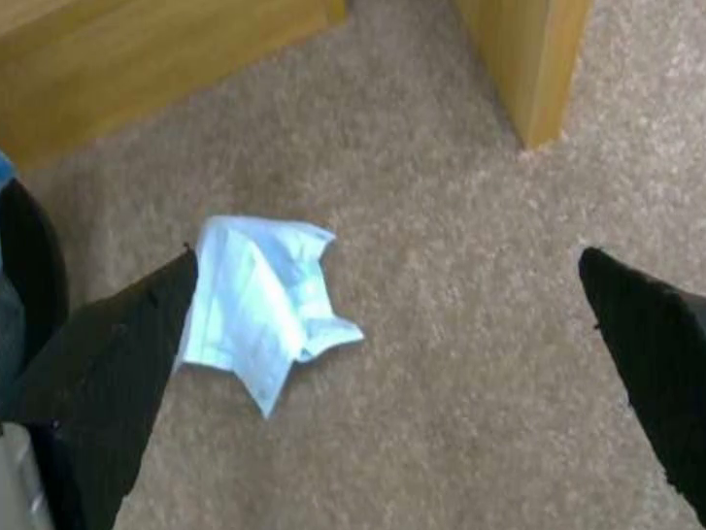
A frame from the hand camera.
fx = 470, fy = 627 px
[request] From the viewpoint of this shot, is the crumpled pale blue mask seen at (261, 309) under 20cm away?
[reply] No.
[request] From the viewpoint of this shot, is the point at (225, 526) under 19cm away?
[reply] No.
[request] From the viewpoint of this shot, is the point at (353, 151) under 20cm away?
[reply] No.
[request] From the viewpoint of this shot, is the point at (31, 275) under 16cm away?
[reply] No.
